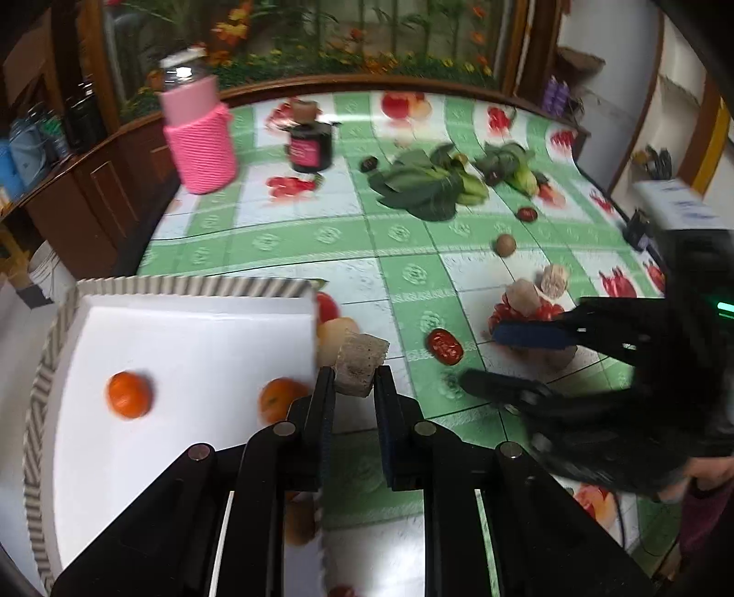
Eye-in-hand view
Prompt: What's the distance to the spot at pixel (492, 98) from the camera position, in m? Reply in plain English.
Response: The spot at pixel (492, 98) sits 0.925 metres from the camera.

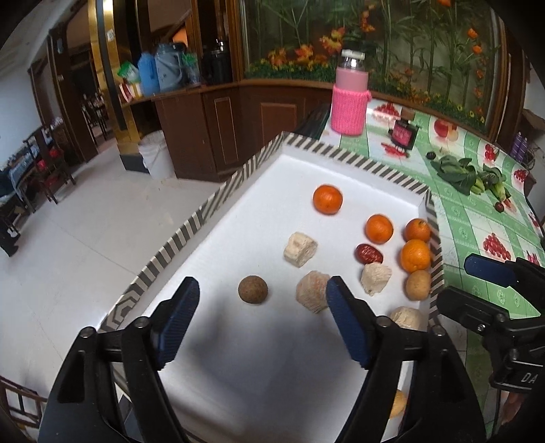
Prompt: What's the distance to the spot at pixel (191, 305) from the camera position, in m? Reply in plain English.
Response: The spot at pixel (191, 305) sits 0.098 metres from the camera.

